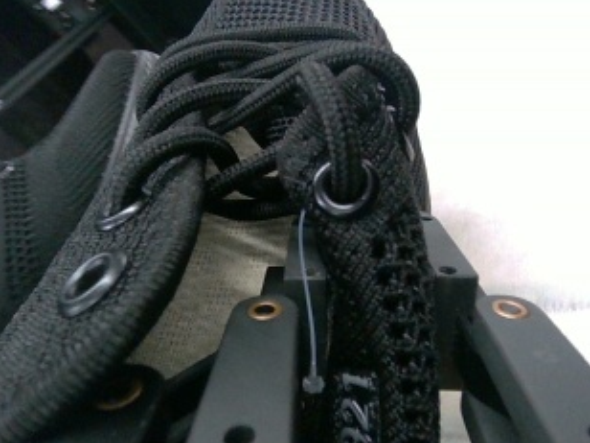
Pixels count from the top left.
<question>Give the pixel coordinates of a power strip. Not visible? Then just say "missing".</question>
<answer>missing</answer>
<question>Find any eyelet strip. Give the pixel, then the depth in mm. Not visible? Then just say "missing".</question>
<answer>(370, 305), 73 millimetres</answer>
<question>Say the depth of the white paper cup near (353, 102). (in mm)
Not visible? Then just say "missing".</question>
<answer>missing</answer>
